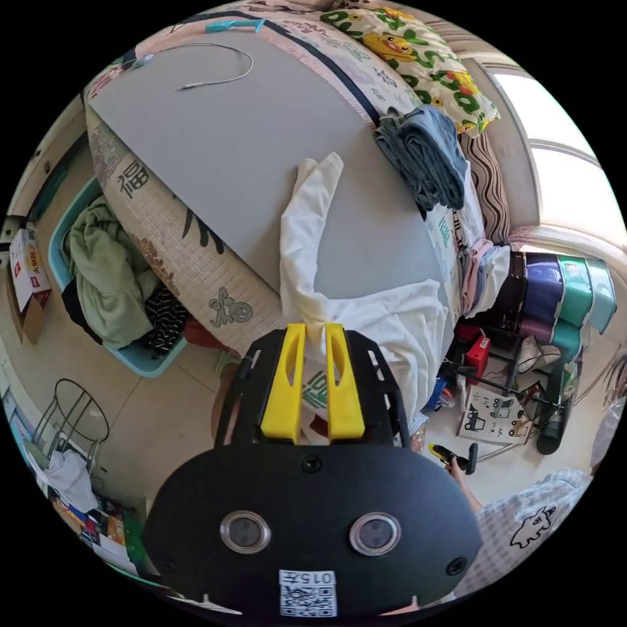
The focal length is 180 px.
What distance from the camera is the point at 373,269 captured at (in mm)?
391

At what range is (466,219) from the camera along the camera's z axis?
58.6cm

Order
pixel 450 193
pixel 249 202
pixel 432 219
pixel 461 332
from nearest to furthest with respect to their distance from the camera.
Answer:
pixel 249 202, pixel 450 193, pixel 432 219, pixel 461 332

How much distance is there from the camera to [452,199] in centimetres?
33.0

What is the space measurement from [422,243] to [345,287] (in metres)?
0.335

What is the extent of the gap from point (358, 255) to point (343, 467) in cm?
37.3

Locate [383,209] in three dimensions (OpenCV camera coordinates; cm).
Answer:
(15.4, -26.1, 37.1)

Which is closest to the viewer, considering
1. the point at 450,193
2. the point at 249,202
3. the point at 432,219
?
the point at 249,202

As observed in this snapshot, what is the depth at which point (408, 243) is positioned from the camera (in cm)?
44.3

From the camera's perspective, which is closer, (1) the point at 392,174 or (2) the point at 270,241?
(2) the point at 270,241

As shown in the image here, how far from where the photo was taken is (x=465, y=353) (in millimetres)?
1278

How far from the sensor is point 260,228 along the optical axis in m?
0.252

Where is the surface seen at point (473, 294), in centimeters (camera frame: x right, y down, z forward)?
(80.9, -13.4, 74.5)

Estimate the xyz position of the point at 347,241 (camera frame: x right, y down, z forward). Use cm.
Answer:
(5.8, -15.4, 34.0)

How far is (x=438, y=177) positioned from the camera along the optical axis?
1.020 feet

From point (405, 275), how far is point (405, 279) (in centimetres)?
1.1

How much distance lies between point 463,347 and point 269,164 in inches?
71.82

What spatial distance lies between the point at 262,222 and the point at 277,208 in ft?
0.119

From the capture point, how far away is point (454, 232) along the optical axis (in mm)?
634

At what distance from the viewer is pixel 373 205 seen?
0.353m

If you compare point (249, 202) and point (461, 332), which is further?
point (461, 332)

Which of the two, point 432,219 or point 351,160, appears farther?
point 432,219

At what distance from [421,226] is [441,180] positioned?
165 millimetres
